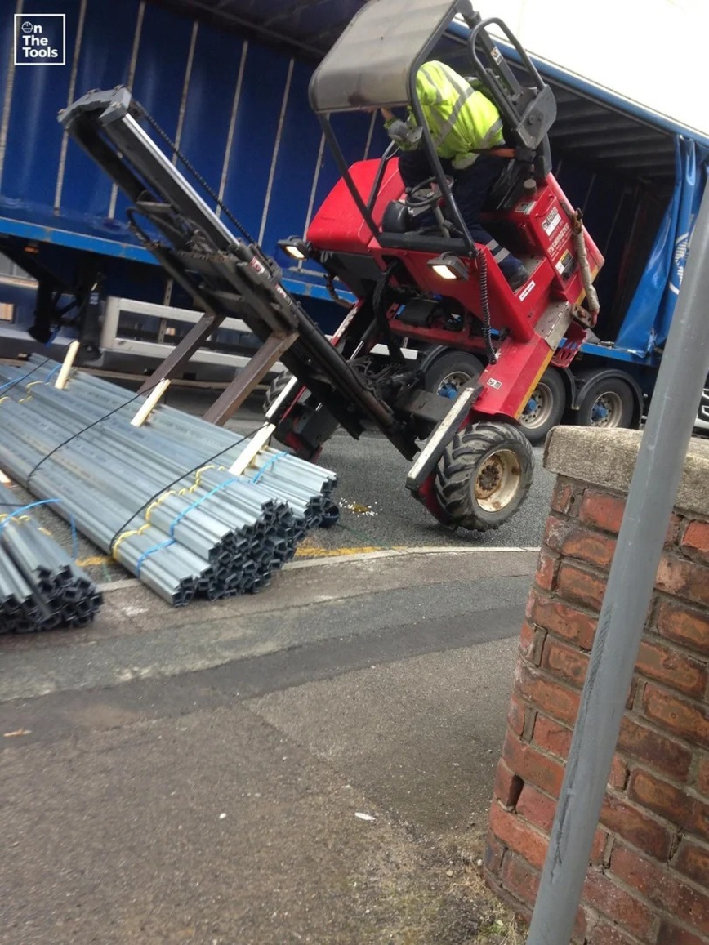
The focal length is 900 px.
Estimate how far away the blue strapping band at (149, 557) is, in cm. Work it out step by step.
Edge pixels: (135, 575), (173, 537)
True span: about 28.9 cm
Span in pixels = sqrt((173 - 135)^2 + (575 - 537)^2) = 54 px
Depth = focal length * true span / span in pixels = 900 * 28.9 / 54 = 481.7 cm
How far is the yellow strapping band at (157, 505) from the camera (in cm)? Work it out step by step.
Edge pixels: (173, 487), (145, 520)
True span: about 24.6 cm
Span in pixels = sqrt((173 - 145)^2 + (520 - 487)^2) = 43 px
Depth = focal length * true span / span in pixels = 900 * 24.6 / 43 = 514.9 cm
